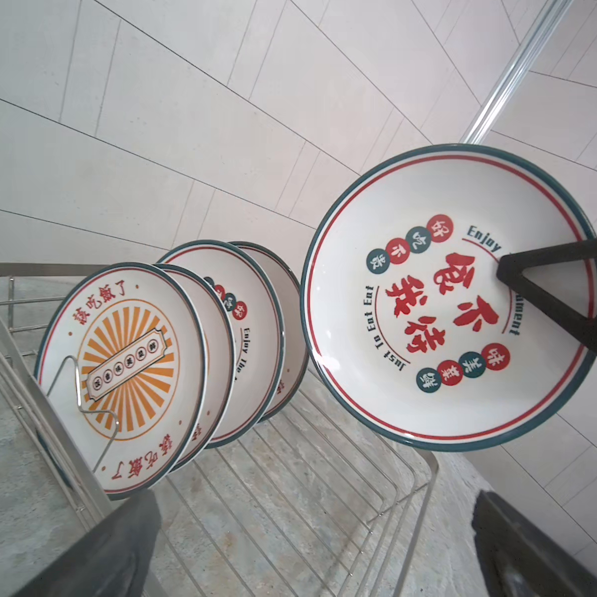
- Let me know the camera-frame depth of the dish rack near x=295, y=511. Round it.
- 38 centimetres.
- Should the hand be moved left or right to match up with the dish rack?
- Left.
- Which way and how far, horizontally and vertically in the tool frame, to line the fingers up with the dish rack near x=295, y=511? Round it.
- Left: 2 centimetres, then down: 26 centimetres.
